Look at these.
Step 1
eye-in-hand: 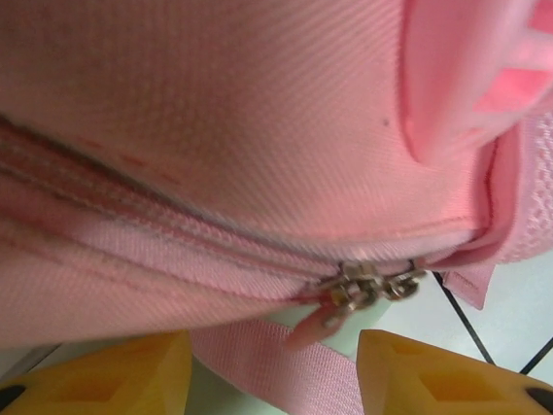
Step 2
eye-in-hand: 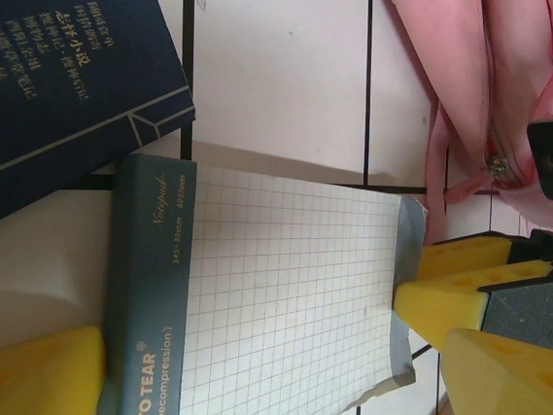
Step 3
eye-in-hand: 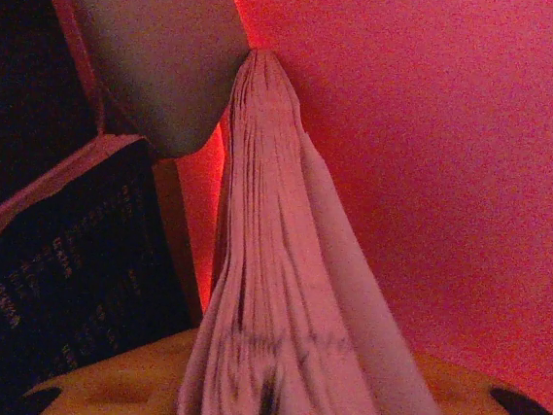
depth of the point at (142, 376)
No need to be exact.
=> 7 cm
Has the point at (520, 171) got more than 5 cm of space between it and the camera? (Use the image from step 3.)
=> Yes
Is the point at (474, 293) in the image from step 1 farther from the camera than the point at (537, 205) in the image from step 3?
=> Yes
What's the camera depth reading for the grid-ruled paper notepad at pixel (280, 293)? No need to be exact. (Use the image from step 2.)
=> 13 cm
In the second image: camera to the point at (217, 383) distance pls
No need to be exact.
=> 12 cm
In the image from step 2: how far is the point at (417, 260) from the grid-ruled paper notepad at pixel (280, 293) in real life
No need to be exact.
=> 9 cm
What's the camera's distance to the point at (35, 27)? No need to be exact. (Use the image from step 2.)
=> 7 cm
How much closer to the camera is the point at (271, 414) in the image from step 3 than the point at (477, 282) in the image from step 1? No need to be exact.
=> 16 cm
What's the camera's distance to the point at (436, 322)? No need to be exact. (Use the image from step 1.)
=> 20 cm
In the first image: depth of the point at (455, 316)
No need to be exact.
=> 21 cm
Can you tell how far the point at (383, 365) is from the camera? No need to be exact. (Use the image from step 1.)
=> 8 cm
